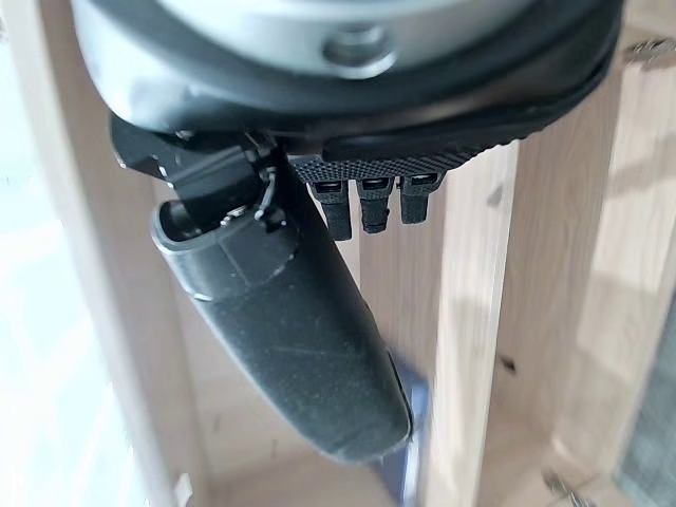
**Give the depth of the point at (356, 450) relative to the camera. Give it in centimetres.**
9cm

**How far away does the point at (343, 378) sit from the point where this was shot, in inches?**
3in

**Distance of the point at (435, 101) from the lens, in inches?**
2in

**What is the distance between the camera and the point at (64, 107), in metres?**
0.17m

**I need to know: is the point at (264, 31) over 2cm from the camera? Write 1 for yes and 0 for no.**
1

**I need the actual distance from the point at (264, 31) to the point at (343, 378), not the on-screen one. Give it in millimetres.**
67mm

